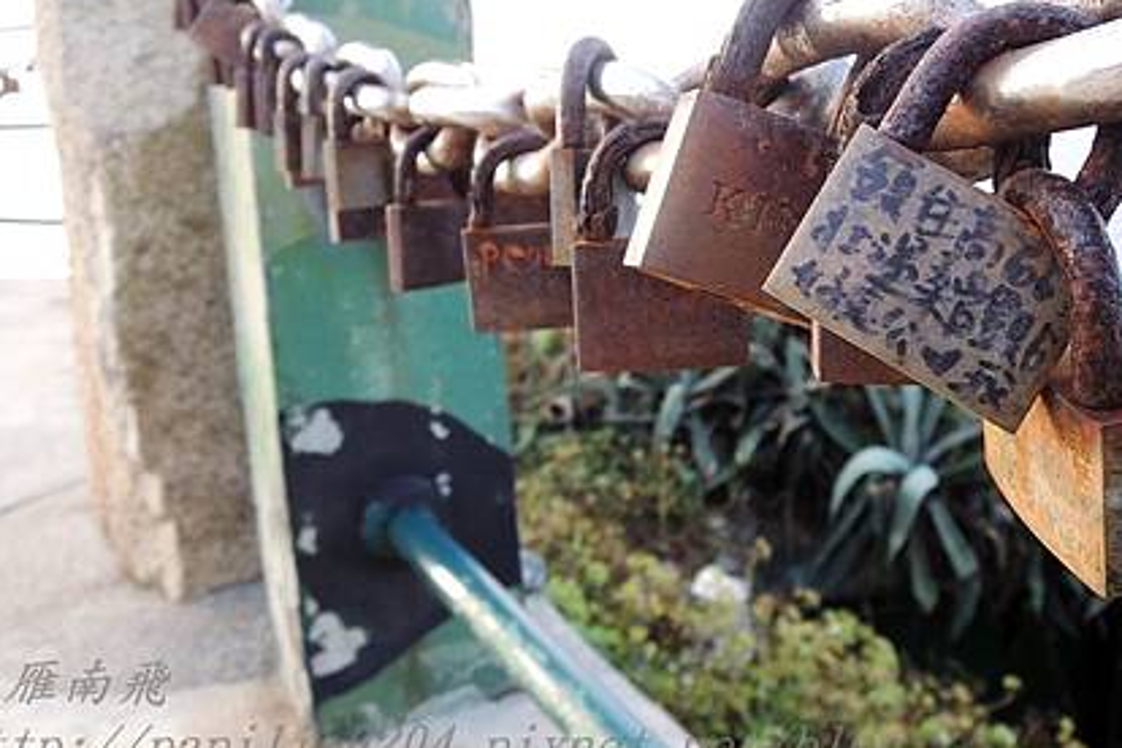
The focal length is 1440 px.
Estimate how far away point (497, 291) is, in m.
0.344
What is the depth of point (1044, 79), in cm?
23.7
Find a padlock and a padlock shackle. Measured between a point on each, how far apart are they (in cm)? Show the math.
Padlock: at (1082, 407), depth ~ 24.0 cm
Padlock shackle: at (1082, 285), depth ~ 23.8 cm
Difference across the image ~ 2.0 cm
Depth difference = 24.0 - 23.8 = 0.2 cm
Straight-line distance = sqrt(difference across the image**2 + depth difference**2) = sqrt(2.0**2 + 0.2**2) = 2.0 cm
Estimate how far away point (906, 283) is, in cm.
23.9
